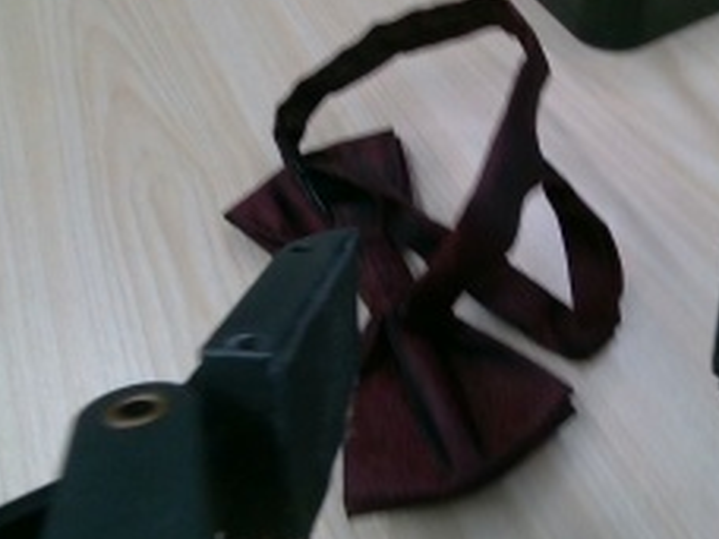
Query: Can you measure the surface at x=108, y=345 to the surface at x=543, y=313?
Result: 12 cm.
Query: Is the surface at x=64, y=55 more than 20 cm from where the picture was taken?
Result: Yes.
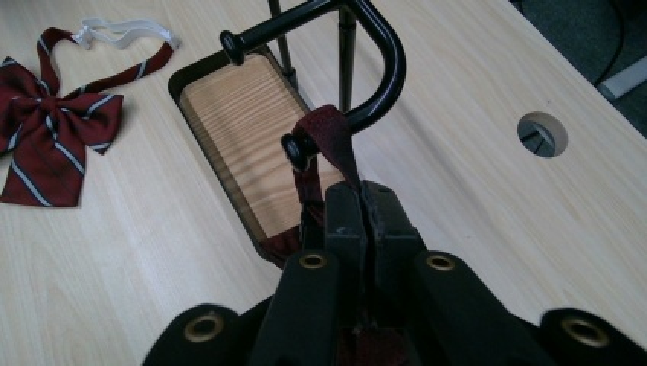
Query: Can you measure the surface at x=476, y=69 to the surface at x=368, y=104?
Result: 31 cm.
Query: Is the surface at x=238, y=218 more than 10 cm from where the picture was taken?
Result: Yes.
